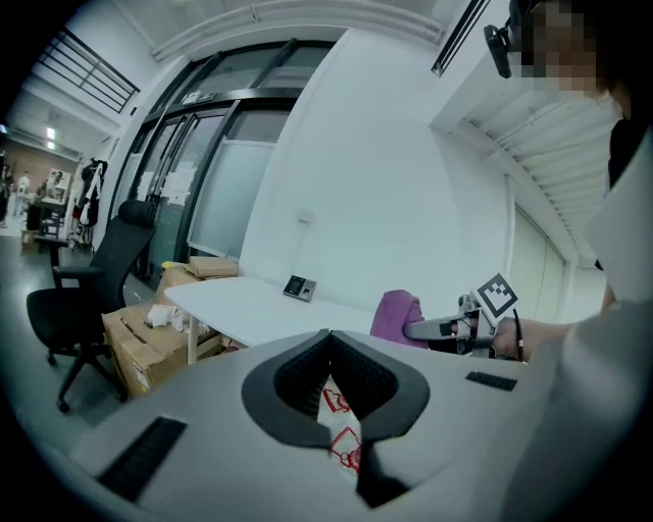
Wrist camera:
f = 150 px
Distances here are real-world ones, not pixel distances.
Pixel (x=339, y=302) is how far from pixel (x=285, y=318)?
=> About 21.0 in.
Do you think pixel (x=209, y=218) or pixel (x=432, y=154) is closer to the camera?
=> Pixel (x=432, y=154).
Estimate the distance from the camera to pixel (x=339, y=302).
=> About 40.6 in.
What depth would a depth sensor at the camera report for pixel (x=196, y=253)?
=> About 54.9 in.
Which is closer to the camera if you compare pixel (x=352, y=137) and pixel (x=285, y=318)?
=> Pixel (x=285, y=318).
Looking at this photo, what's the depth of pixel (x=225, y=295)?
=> About 23.4 in.
